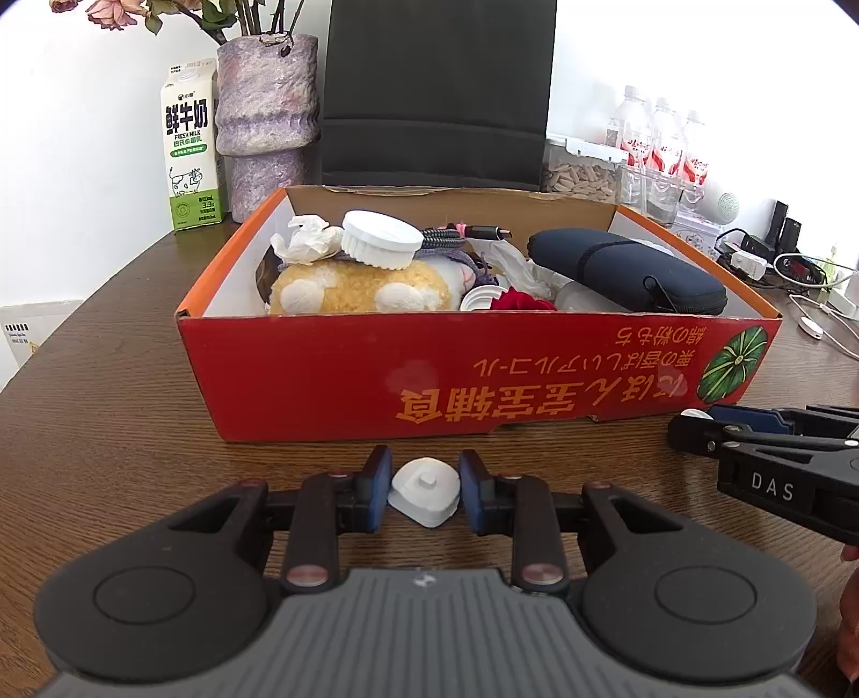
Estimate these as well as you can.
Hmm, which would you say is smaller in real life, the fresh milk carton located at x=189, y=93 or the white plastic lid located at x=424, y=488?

The white plastic lid.

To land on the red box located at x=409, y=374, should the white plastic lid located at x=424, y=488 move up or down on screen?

Up.

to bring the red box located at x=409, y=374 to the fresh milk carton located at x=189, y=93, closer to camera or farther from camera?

Farther.

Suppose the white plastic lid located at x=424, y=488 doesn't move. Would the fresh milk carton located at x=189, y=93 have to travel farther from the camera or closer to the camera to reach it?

Closer.

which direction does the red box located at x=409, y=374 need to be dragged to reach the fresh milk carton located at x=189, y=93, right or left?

Left.

